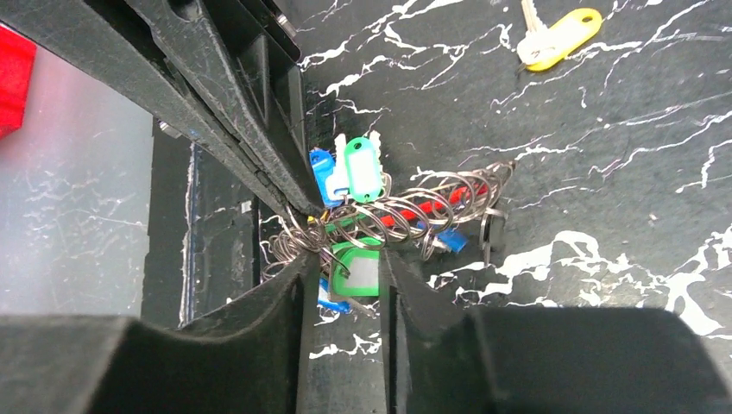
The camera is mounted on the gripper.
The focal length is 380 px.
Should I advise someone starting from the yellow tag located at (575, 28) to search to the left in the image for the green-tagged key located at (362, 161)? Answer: Yes
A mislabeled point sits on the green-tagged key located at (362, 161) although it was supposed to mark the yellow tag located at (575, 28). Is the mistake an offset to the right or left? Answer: Left
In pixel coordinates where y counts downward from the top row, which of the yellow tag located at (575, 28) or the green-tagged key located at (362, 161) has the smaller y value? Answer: The yellow tag
